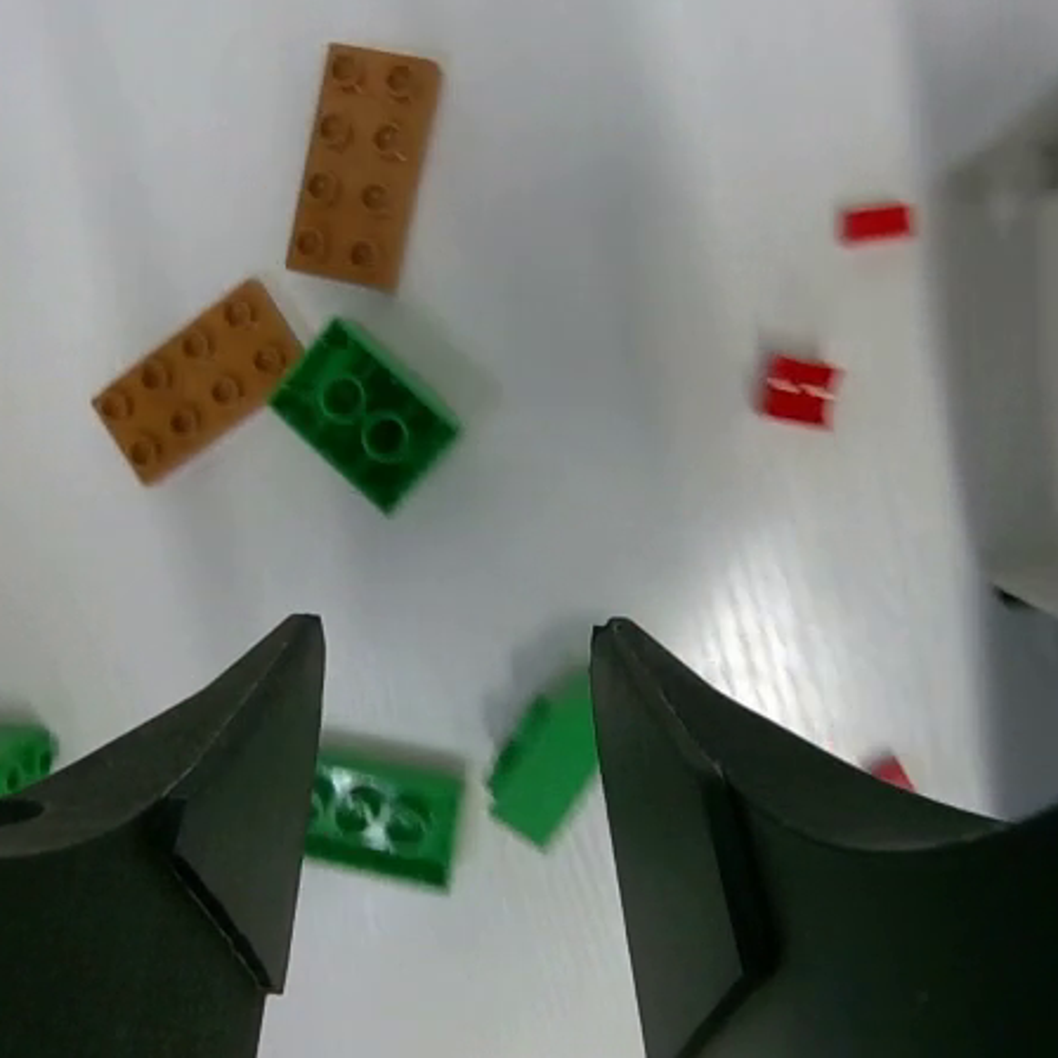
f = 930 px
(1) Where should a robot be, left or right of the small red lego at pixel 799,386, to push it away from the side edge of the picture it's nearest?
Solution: right
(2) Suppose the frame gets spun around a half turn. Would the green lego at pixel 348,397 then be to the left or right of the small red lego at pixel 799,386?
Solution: right
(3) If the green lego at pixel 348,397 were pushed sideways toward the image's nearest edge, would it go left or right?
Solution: left
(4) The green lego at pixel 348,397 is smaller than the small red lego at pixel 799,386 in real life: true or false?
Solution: false
